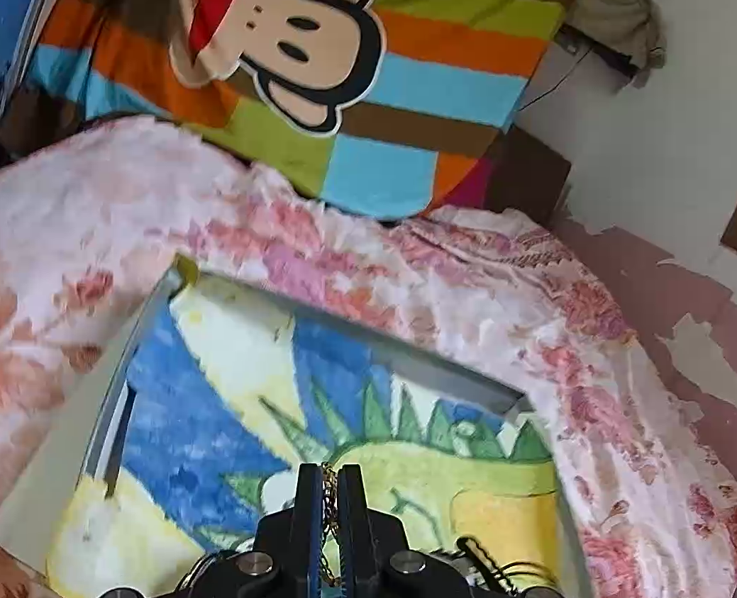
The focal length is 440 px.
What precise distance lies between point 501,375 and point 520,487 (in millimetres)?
262

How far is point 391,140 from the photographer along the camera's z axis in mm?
1228

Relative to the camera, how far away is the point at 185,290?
0.29 metres

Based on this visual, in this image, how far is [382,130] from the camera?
122.9 centimetres

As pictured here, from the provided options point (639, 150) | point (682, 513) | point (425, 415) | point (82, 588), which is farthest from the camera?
point (639, 150)

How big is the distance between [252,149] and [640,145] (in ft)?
4.89

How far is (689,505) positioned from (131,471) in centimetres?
78.5

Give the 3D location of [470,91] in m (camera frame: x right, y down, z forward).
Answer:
(0.339, -0.682, 1.283)

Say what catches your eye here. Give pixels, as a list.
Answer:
- gold chain [328,511]

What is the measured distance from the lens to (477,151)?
1.27 m

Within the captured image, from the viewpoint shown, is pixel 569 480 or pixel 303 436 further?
pixel 569 480

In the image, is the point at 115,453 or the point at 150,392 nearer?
the point at 115,453

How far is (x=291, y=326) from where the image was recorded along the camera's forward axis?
332mm

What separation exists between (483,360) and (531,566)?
35.1 centimetres

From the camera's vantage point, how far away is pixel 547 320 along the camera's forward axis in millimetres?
936

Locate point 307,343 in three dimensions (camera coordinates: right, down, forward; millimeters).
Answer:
(-47, 34, 334)

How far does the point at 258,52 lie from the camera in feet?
3.61

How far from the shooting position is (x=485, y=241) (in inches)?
51.75
